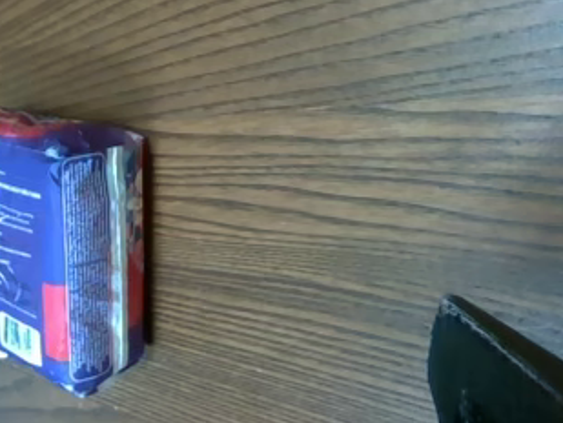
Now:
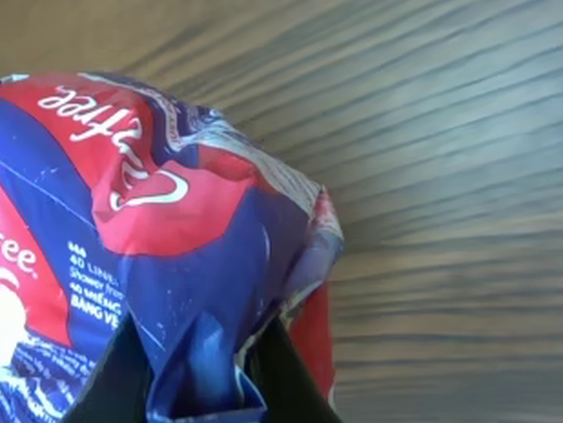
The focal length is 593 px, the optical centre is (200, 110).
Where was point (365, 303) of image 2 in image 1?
[358, 166]
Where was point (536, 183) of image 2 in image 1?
out of view
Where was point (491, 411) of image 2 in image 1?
[465, 286]
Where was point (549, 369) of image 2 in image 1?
[534, 258]
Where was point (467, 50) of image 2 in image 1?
out of view
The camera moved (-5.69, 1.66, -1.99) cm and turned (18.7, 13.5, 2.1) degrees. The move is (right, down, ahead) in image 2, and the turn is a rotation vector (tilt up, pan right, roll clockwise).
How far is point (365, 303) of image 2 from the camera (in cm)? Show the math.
In image 1: (358, 166)
Lens distortion: small
With the camera's turn undone = (358, 166) rotated by (-18.7, -13.5, -2.1) degrees = (226, 366)
Disparity in x = 226 - 365 = -139 px
Pixels from centre = 226 - 200 = 26 px
Depth = (focal length * move right - pixels from centre * move ahead) / disparity = (593 * (-5.69) - 26 * (-1.99)) / (-139) = (-3374.17 - (-51.74)) / (-139) = -3322.43 / (-139) = 23.9 cm
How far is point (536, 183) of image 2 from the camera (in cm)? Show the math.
In image 1: out of view, so can't triangulate
Estimated depth ~ 22.2 cm
